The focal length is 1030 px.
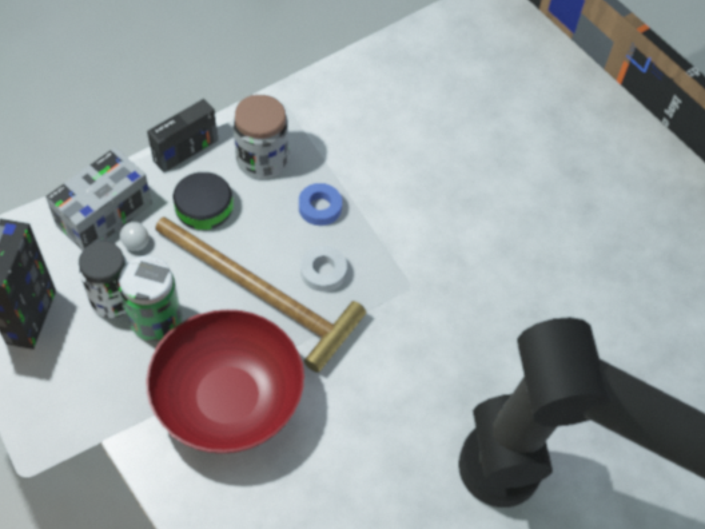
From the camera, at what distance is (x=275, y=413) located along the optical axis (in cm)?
132.1

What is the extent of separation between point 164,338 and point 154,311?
0.039 metres

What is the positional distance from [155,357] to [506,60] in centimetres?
76.7

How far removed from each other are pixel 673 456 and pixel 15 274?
0.792 m

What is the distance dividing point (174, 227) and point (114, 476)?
732 mm

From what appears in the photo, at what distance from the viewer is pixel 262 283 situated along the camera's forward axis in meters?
1.409

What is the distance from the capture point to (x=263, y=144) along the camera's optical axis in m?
1.458

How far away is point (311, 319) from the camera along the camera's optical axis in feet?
4.540

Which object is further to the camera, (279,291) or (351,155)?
(351,155)

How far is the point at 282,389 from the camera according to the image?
133.9 cm

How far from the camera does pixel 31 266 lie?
4.293ft

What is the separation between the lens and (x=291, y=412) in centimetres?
128.7

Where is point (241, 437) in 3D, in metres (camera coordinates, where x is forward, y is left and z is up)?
(1.305, 0.141, -0.219)

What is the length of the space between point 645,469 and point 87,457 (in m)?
1.127

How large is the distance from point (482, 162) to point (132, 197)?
1.718ft

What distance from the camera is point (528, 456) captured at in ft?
3.876

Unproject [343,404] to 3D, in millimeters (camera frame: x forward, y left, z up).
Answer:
(1349, 12, -183)

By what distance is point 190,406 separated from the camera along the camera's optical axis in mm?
1331

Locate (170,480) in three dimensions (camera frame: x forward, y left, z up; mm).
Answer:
(1284, 228, -269)
